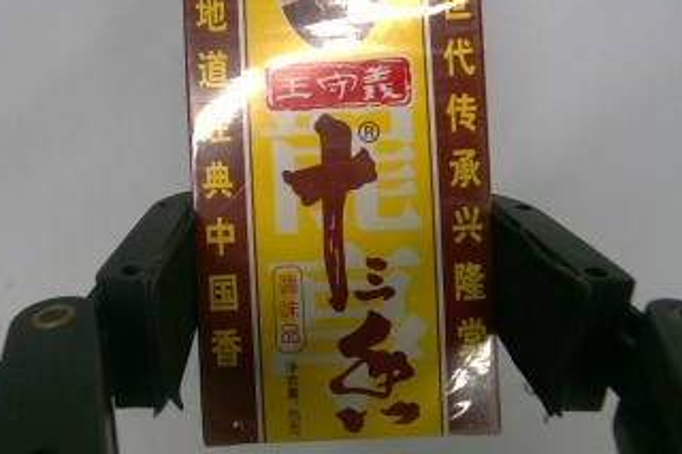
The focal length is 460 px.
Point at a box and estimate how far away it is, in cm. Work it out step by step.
Location: (335, 47)
Opposite edges: (194, 194), (488, 181)
Size in the image = √((488 − 194)² + (194 − 181)²) = 294 px
Physical size ≈ 5.2 cm
Depth = focal length × physical size / size in the image = 460 × 5.2 / 294 = 8.1 cm
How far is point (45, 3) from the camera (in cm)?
15.5
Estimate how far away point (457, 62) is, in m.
0.081
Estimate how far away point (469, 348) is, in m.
0.082
